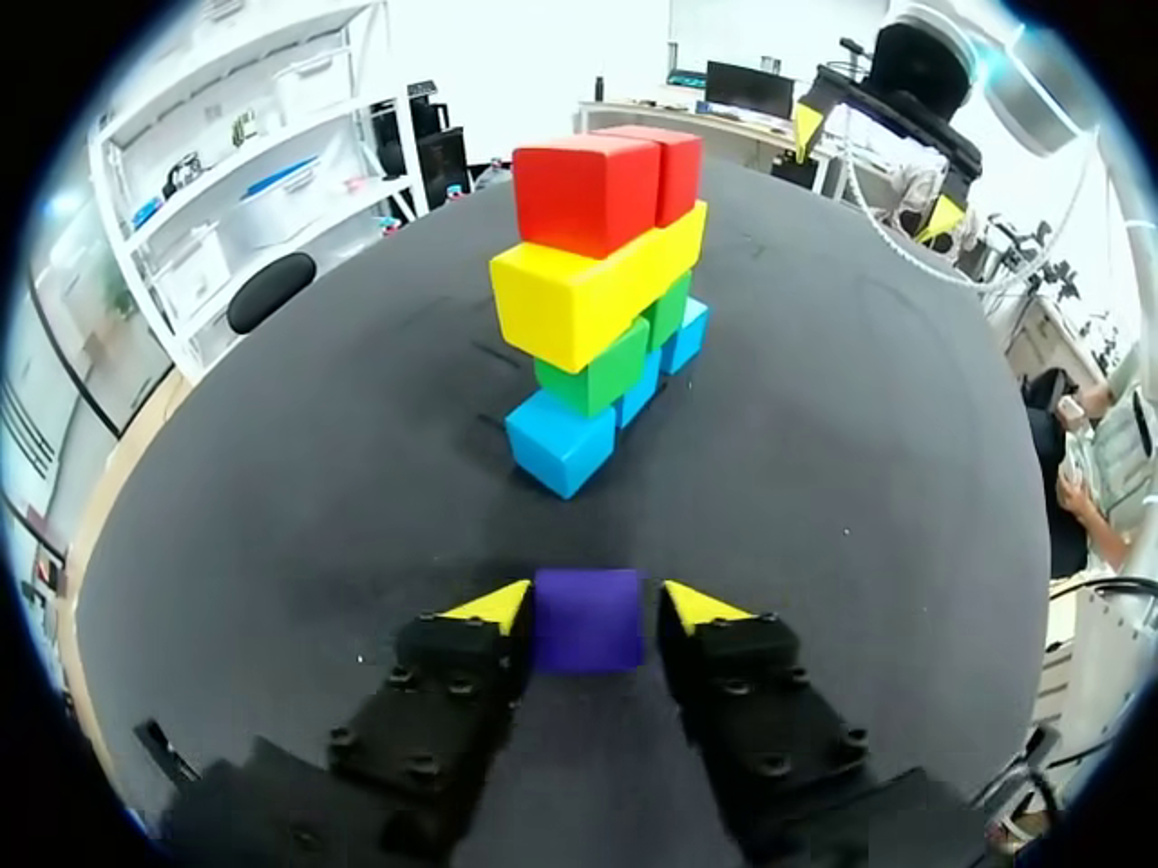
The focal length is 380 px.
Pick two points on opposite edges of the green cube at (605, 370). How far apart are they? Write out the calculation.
Real size ≈ 3.7 cm
Endpoints: (550, 393), (644, 355)
Size in the image = √((644 - 550)² + (393 - 355)²) = 101 px
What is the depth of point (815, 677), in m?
0.107
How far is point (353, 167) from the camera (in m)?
1.171
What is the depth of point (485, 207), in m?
0.351
